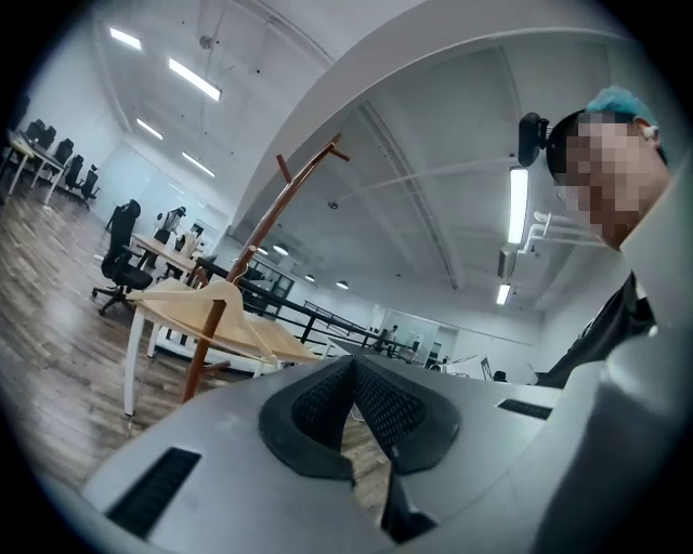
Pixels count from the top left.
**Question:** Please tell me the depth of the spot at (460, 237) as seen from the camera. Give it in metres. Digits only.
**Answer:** 2.74

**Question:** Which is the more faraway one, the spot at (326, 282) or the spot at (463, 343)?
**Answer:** spot at (326, 282)

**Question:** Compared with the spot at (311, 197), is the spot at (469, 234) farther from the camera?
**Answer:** No

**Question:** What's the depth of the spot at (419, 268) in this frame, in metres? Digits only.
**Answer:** 4.62

